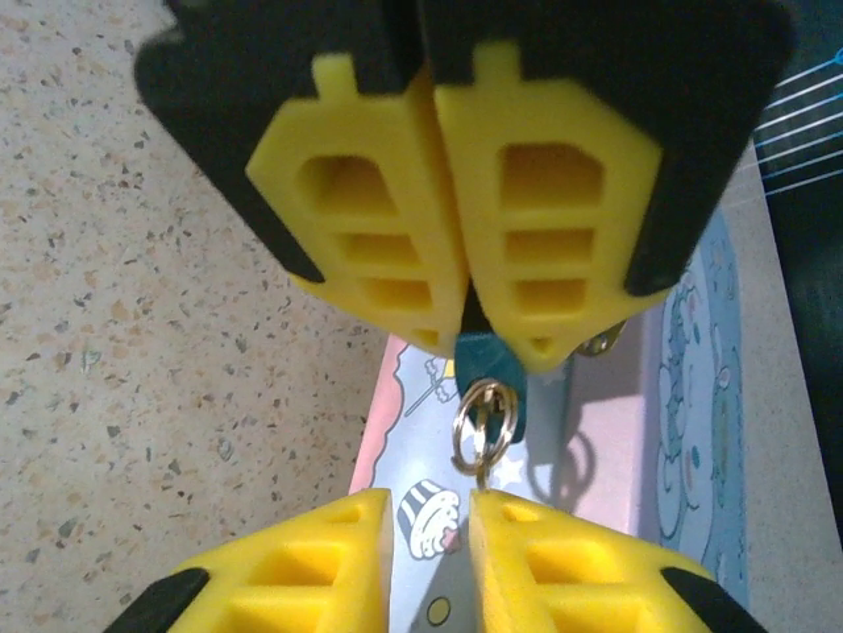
Query: what's the side-to-side gap from the fingers to the padlock at (486, 360)
Roughly is fine.
Result: right 1cm
Query: How far off is the padlock at (486, 360) from whoever took this picture? Roughly is fine.
Result: 9cm
Query: How far above or below the gripper's pointing line is the padlock at (486, 360) in the wrist camera image? Roughly is fine.
Result: up 3cm
